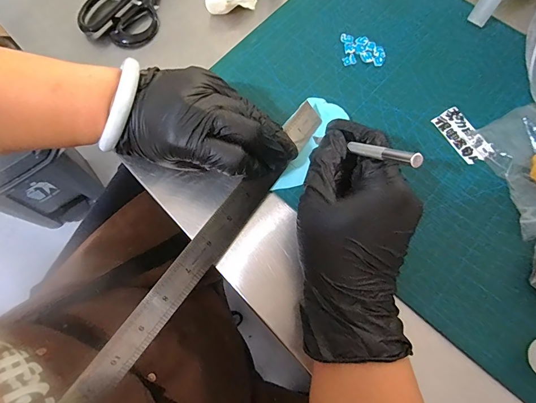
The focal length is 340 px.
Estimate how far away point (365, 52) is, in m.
0.340
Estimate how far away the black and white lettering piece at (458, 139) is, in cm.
31.2
